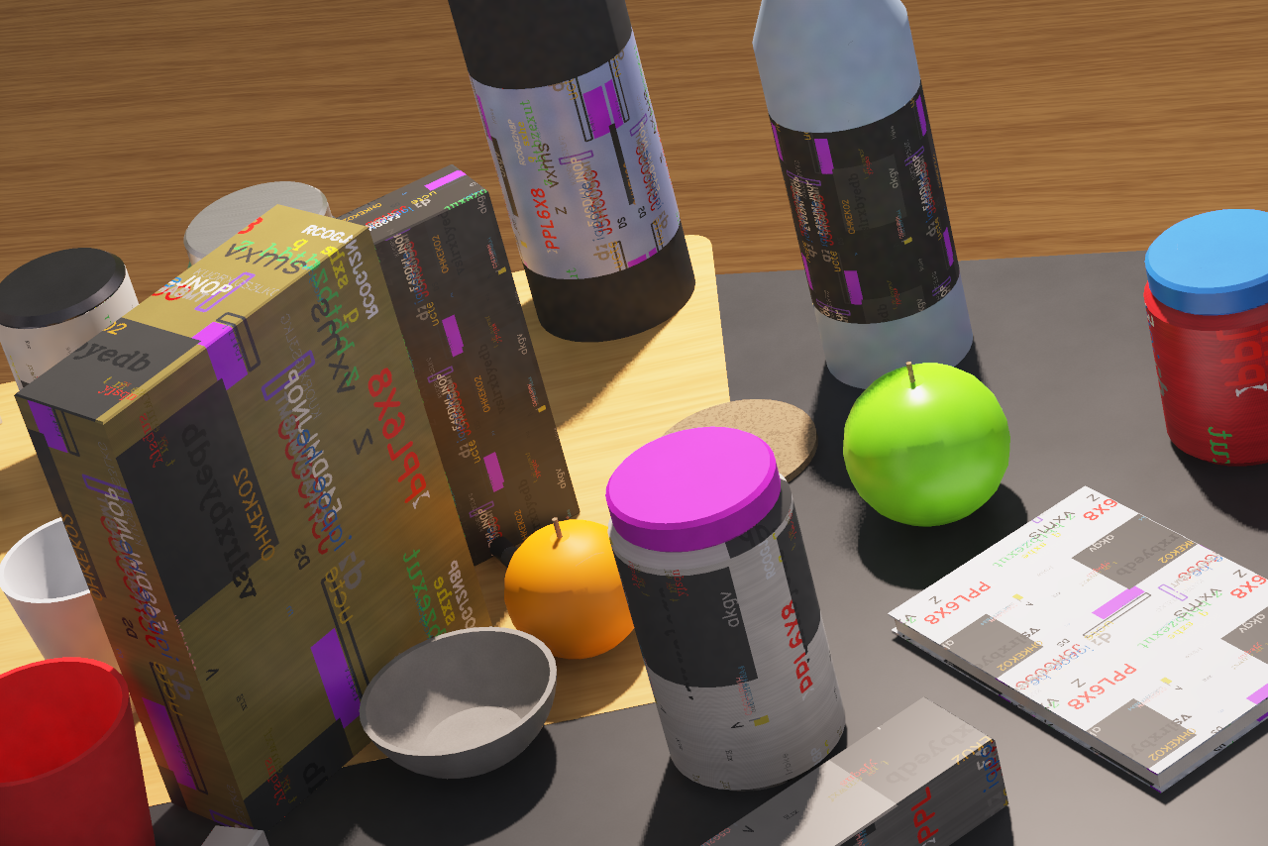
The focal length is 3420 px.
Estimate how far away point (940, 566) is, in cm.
158.4
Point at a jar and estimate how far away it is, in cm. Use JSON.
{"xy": [724, 608], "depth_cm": 141.9}
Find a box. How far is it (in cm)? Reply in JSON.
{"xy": [256, 509], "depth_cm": 148.2}
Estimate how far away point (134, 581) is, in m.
1.47
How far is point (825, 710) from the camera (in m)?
1.47
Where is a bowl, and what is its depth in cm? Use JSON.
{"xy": [461, 701], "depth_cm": 156.9}
